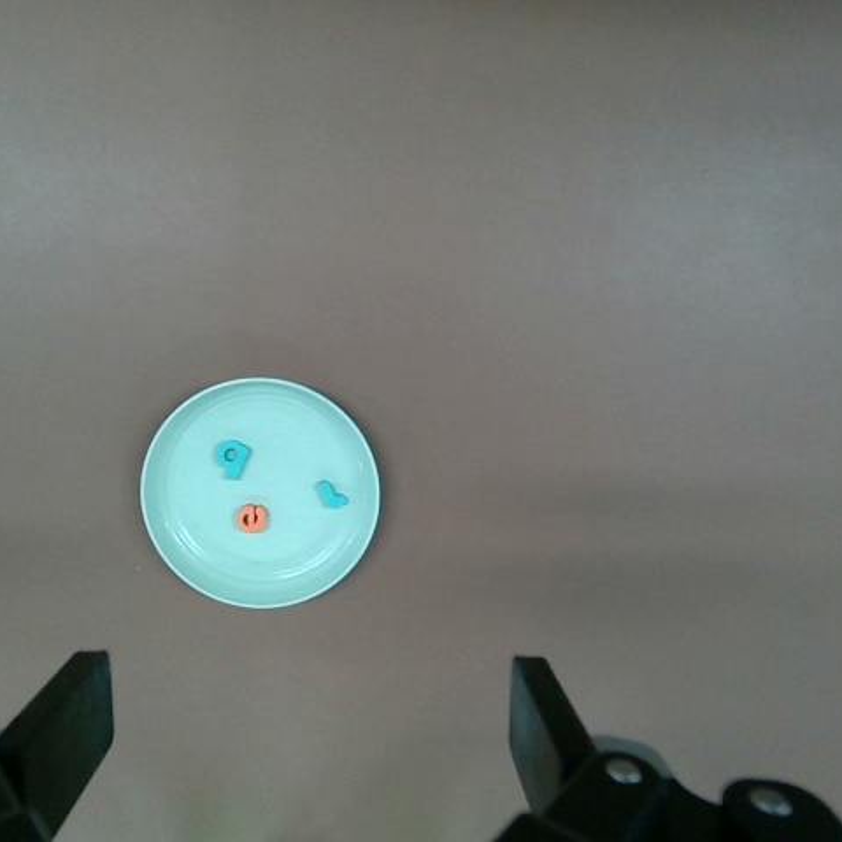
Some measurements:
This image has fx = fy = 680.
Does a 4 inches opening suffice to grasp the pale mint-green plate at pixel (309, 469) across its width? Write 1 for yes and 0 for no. 0
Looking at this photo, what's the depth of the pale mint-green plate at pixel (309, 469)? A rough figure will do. About 23 inches.
